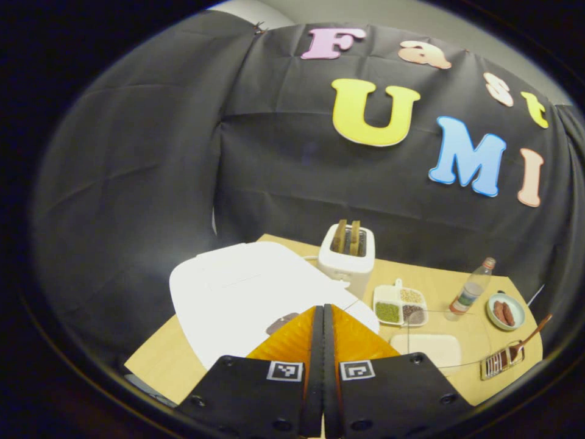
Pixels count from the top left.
<question>Does point [415, 113] fall at a range of less than 28 centimetres from the camera?</question>
<answer>no</answer>
<question>Does point [446, 222] fall at a range of less than 30 centimetres from the camera?</question>
<answer>no</answer>
<question>Does point [201, 132] fall at a range of less than 200 centimetres from the camera?</question>
<answer>yes</answer>
<question>Does point [434, 202] fall at a range of less than 30 centimetres from the camera?</question>
<answer>no</answer>
<question>Does point [397, 210] fall at a range of less than 30 centimetres from the camera?</question>
<answer>no</answer>
<question>Does point [344, 200] fall at a range of less than 100 centimetres from the camera?</question>
<answer>yes</answer>
